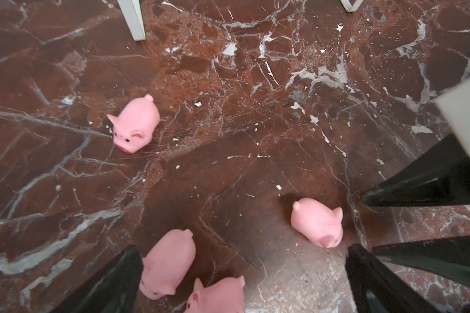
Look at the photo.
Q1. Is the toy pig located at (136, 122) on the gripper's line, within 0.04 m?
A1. no

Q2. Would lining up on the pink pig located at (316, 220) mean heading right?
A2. yes

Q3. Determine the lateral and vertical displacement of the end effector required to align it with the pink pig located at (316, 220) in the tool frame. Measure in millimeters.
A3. Move the gripper 61 mm to the right and 47 mm down.

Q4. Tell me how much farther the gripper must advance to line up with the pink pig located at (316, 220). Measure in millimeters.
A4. About 63 mm along the axis.

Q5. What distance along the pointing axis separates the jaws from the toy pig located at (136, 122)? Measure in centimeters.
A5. That'd be 10.6 cm.

